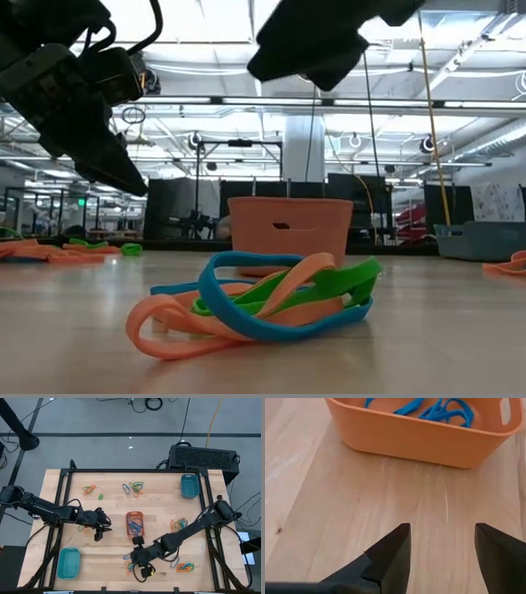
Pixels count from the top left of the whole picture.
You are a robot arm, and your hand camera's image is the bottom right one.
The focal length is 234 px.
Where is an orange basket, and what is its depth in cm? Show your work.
Location: (419, 425)
Endpoints: (333, 416), (523, 416)
Span in the image = 523 − 333 = 190 px
True span ≈ 14.2 cm
Depth = focal length × true span / span in the image = 234 × 14.2 / 190 = 17.5 cm
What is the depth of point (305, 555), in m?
0.160
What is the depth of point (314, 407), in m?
0.219
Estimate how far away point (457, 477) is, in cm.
21.4
